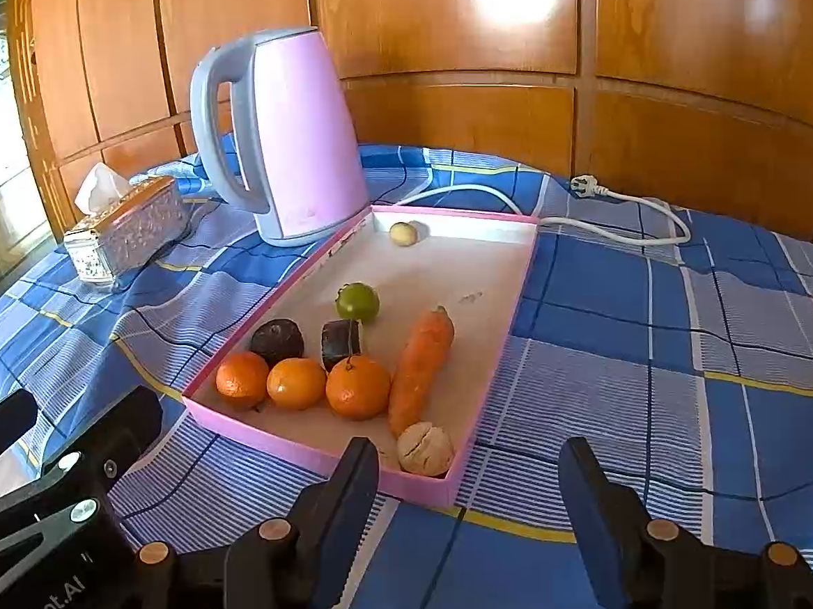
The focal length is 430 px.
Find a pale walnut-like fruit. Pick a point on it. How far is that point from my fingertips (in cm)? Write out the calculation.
Where the fingertips would meet: at (470, 448), depth: about 12.9 cm
Pale walnut-like fruit: at (425, 449), depth: about 21.0 cm
Forward = object depth - fingertip depth = 21.0 - 12.9 = 8.1 cm
Right of the fingertips: about -2.2 cm
Down from the fingertips: about 2.4 cm
Total distance = sqrt(forward^2 + right^2 + down^2) = sqrt(8.1^2 + (-2.2)^2 + 2.4^2) = 8.7 cm
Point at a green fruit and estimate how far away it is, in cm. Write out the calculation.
Position in the image: (357, 302)
Opposite edges: (335, 297), (380, 307)
Size in the image = sqrt((380 - 335)^2 + (307 - 297)^2) = 46 px
Physical size: about 3.5 cm
Depth = focal length * physical size / size in the image = 430 * 3.5 / 46 = 32.7 cm
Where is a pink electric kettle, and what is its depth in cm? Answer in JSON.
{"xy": [282, 131], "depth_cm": 36.9}
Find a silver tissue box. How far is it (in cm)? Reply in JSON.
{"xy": [125, 238], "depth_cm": 41.2}
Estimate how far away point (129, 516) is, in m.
0.185
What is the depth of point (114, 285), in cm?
41.4
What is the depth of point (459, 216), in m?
0.427
